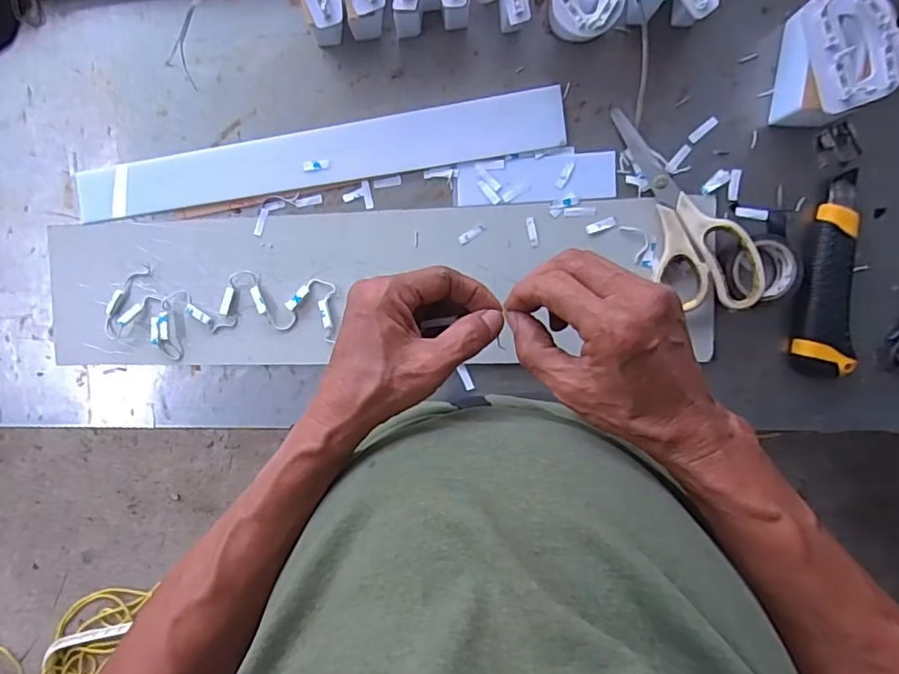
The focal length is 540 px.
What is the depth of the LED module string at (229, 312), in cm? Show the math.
Opposite edges: (104, 312), (335, 322)
Real size across the view ≈ 21.9 cm
Size in the image = √((335 − 104)² + (322 − 312)²) = 231 px
Distance = focal length × real size ÷ size in the image = 540 × 21.9 ÷ 231 = 51.2 cm
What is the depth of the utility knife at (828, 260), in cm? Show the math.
Opposite edges: (835, 176), (830, 378)
Real size across the view ≈ 16.3 cm
Size in the image = √((835 − 830)² + (378 − 176)²) = 202 px
Distance = focal length × real size ÷ size in the image = 540 × 16.3 ÷ 202 = 43.6 cm
